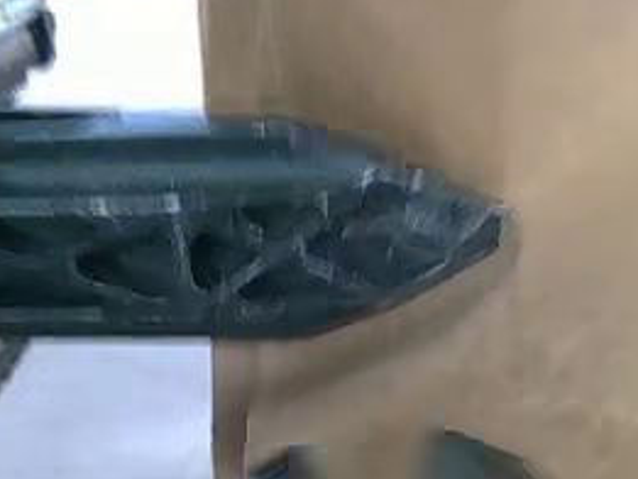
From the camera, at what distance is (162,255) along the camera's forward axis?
115 mm

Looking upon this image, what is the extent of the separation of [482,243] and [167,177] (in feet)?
0.12

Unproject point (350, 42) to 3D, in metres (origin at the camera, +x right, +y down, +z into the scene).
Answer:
(0.003, -0.021, 0.110)

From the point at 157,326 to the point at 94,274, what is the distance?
0.033 ft

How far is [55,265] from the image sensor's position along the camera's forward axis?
0.380 ft

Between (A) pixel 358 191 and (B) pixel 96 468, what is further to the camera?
(B) pixel 96 468

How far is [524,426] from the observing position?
11.1cm

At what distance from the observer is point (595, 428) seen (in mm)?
111

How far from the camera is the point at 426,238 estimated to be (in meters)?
0.11

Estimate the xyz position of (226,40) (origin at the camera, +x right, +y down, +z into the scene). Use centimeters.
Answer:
(-1.0, -2.2, 11.0)

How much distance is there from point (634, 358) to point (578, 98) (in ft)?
0.10

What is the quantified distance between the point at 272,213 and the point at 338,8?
0.02m

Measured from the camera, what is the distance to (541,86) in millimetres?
108

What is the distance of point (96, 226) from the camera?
115 millimetres

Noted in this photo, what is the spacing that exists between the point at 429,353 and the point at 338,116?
2.9 centimetres

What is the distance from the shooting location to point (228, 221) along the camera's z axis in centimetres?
10.8

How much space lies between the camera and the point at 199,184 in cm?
10.8

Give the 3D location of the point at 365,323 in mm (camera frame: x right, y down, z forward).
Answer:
(5, 10, 114)

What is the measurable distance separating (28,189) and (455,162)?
5.0 centimetres
